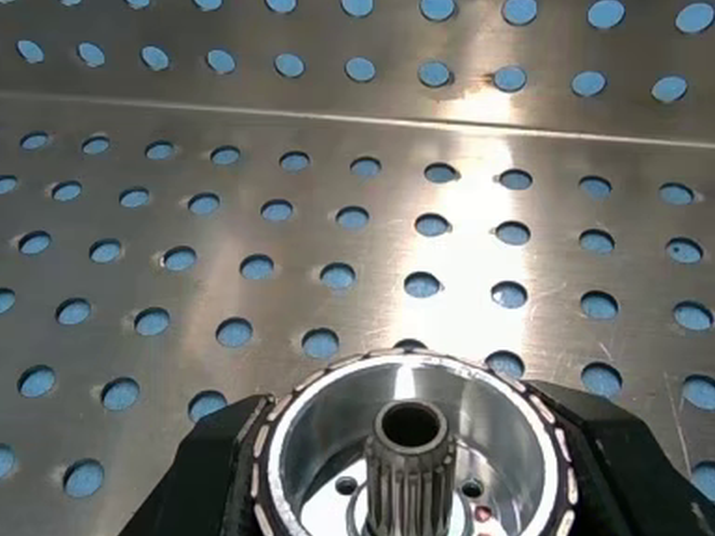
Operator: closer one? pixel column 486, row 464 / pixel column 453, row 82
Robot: Pixel column 486, row 464.
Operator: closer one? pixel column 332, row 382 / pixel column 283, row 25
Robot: Pixel column 332, row 382.
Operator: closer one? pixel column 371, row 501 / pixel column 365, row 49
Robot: Pixel column 371, row 501.
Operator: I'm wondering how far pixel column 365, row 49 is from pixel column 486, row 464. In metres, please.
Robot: 0.108 m.
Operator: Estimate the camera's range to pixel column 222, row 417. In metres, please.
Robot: 0.099 m.
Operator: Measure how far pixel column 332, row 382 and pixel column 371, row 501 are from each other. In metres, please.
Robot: 0.016 m.
